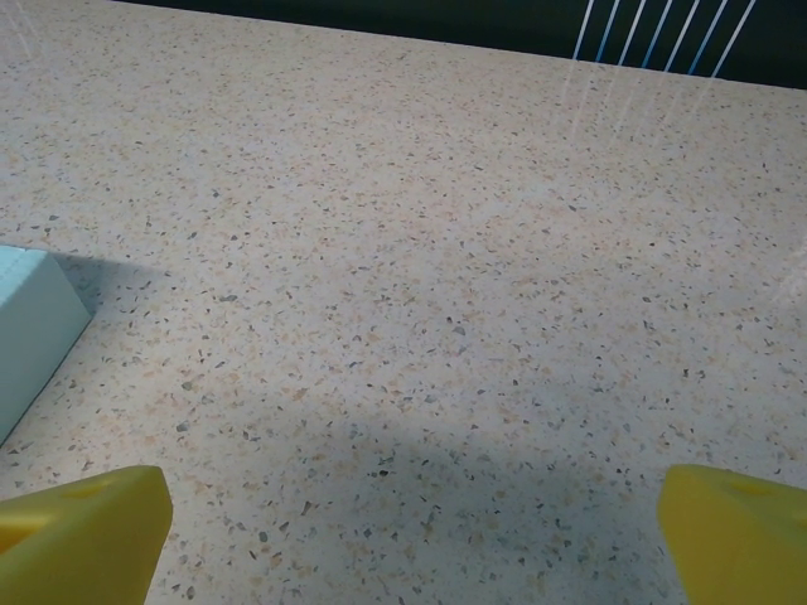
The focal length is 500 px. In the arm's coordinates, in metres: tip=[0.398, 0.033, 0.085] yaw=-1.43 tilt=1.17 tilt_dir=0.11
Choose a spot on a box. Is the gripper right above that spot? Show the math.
Box: at (30, 328)
Spot straight below the gripper: (396, 581)
Error right in the picture ≈ -0.132 m
Error up in the picture ≈ 0.073 m
Picture right, in the arm's axes = (cos(yaw), sin(yaw)) = (cos(-1.43), sin(-1.43)) = (0.140, -0.990)
Picture up, in the arm's axes = (-sin(yaw), cos(yaw)) = (0.990, 0.140)
Move = error right * picture right + error up * picture up = -0.132 * (0.140, -0.990) + 0.073 * (0.990, 0.140) = (0.054, 0.141) m
Goal = tip + move = (0.398, 0.033) + (0.054, 0.141) = (0.452, 0.174) m
Distance to move = sqrt(0.054^2 + 0.141^2) = 0.151 m
Lined up (within 0.02 m)? 0.151 >= 0.02, so no
